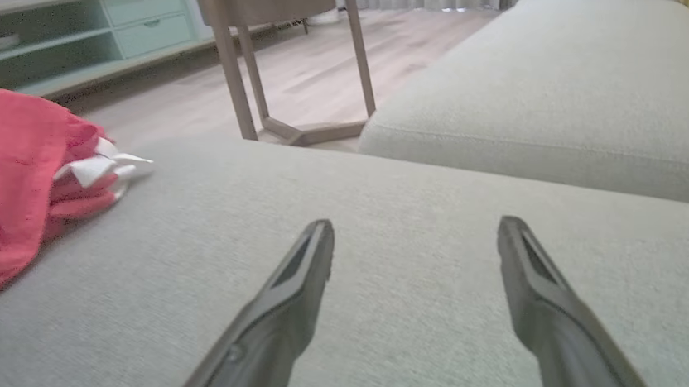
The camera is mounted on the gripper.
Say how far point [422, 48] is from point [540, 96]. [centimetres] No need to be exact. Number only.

201

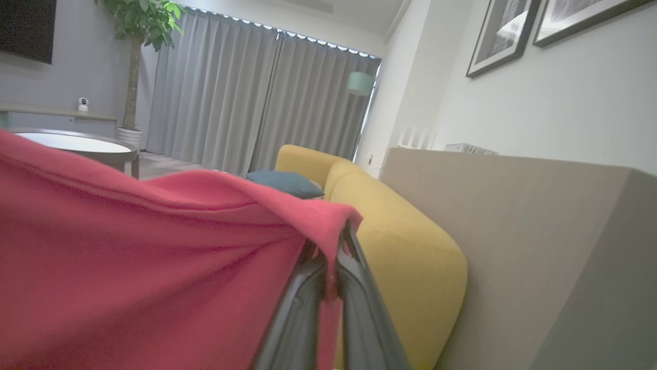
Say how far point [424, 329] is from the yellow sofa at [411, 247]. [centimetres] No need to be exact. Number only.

20

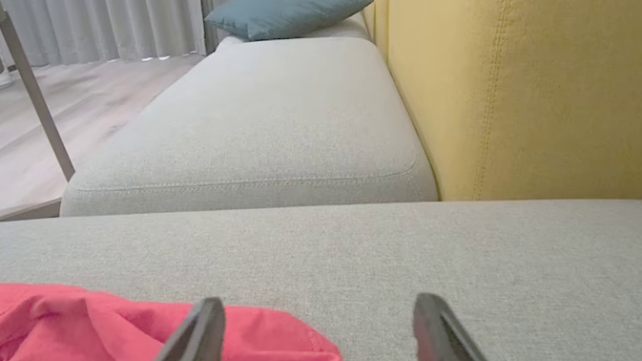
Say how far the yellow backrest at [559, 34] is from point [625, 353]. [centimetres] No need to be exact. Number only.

36

